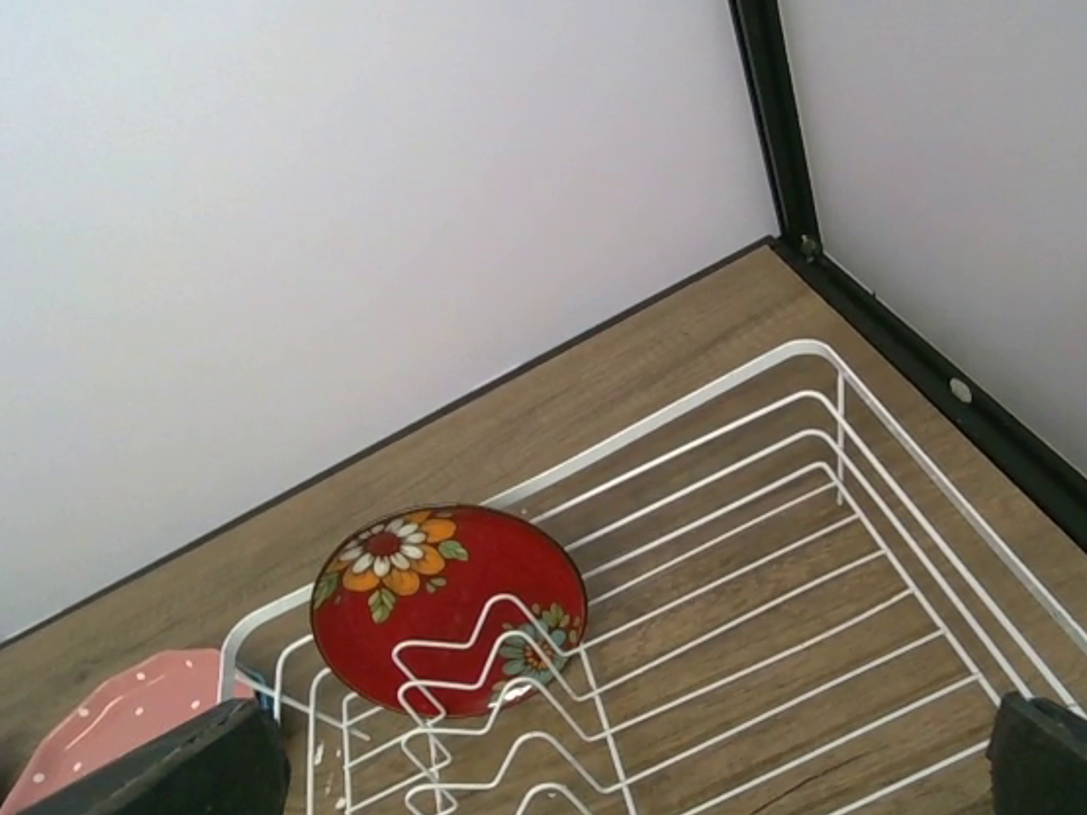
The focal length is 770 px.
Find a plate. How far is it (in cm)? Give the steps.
Location: (420, 573)
Endpoints: (329, 666), (563, 552)
Size in the image = sqrt((563 - 329)^2 + (666 - 552)^2) = 260 px
Actual size: about 15.6 cm
Depth = focal length * actual size / size in the image = 770 * 15.6 / 260 = 46.2 cm
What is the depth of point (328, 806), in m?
0.496
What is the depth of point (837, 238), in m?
0.716
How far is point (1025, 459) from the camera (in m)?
0.527
